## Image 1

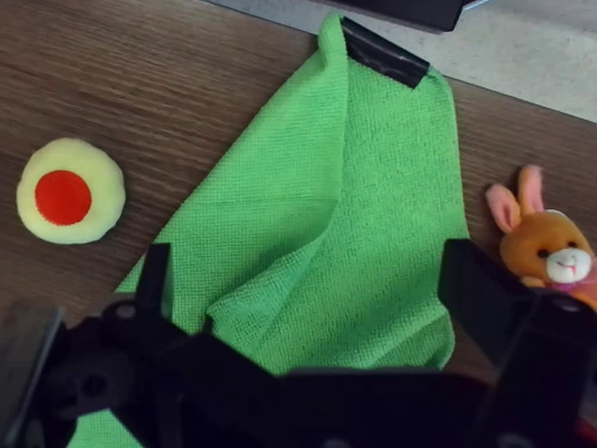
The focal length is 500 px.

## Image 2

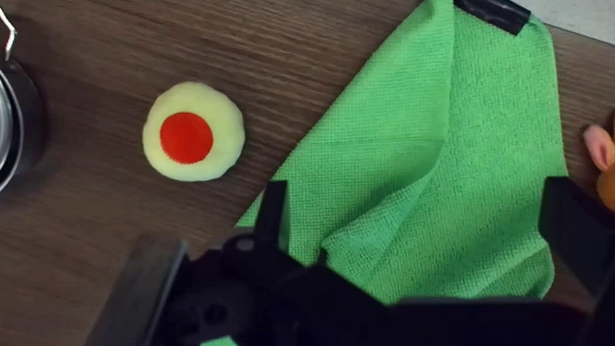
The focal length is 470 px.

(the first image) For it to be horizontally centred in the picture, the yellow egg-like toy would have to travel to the right.
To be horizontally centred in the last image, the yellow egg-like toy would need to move right.
